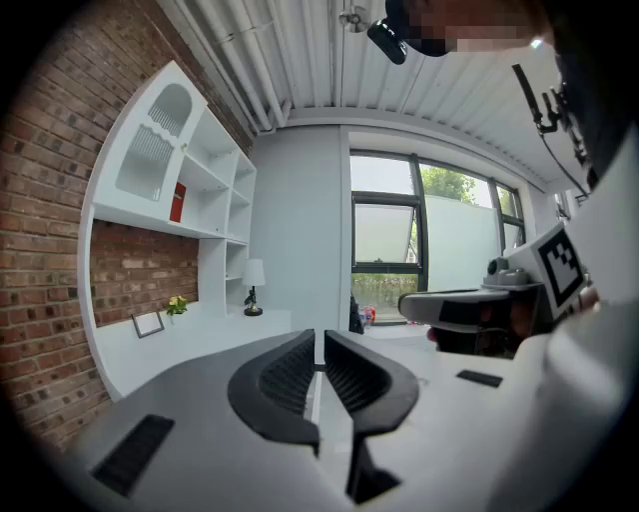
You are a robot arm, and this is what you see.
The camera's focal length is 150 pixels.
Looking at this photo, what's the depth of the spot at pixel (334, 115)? About 1.41 m
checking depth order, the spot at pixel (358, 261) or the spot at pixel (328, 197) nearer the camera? The spot at pixel (328, 197)
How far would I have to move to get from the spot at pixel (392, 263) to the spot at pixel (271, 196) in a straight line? About 1.58 m
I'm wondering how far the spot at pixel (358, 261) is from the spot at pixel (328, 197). About 0.85 m
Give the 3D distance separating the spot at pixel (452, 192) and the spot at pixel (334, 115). About 2.01 m
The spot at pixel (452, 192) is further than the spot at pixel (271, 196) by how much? About 0.29 m
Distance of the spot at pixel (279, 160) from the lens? About 1.51 m
